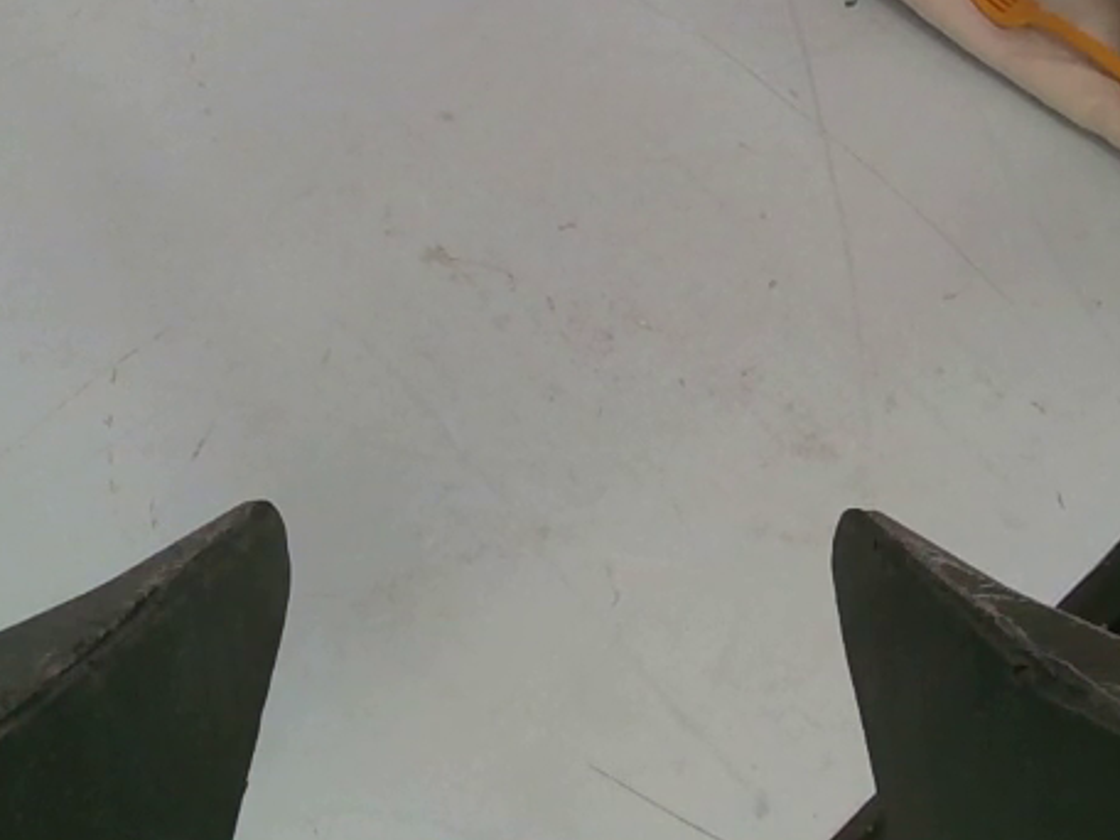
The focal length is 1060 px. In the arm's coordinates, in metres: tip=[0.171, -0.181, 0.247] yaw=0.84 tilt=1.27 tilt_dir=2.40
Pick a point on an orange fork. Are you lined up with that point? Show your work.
Orange fork: at (1003, 1)
Going straight down, the gripper lands at: (534, 724)
Offset right in the image ≈ 0.213 m
Offset up in the image ≈ 0.317 m
Image right, in the arm's axes = (cos(yaw), sin(yaw)) = (cos(0.84), sin(0.84)) = (0.667, 0.745)
Image up, in the arm's axes = (-sin(yaw), cos(yaw)) = (-0.745, 0.667)
Move = offset right · image right + offset up · image up = 0.213 · (0.667, 0.745) + 0.317 · (-0.745, 0.667) = (-0.094, 0.370) m
Target = tip + move = (0.171, -0.181) + (-0.094, 0.370) = (0.077, 0.189) m
Length of the move = √((-0.094)² + 0.370²) = 0.382 m
Lined up (within 0.02 m)? 0.382 ≥ 0.02, so no
